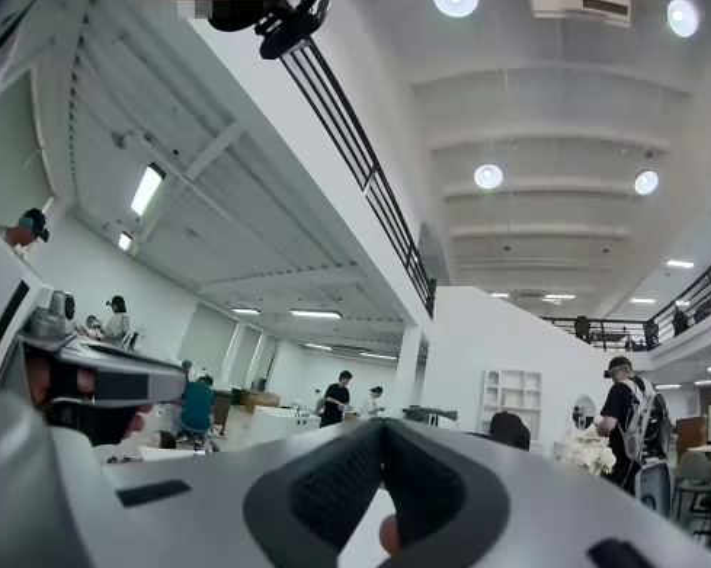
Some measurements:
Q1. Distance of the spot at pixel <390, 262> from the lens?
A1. Roughly 8.7 feet.

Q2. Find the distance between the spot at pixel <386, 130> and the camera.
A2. Roughly 11.1 feet.

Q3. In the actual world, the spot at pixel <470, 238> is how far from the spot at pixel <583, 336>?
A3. Roughly 14.6 feet.

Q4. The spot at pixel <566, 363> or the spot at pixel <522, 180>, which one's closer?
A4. The spot at pixel <566, 363>.

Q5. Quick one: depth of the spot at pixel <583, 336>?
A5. Roughly 12.9 feet.

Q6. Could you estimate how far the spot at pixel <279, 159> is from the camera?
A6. Roughly 4.7 feet.

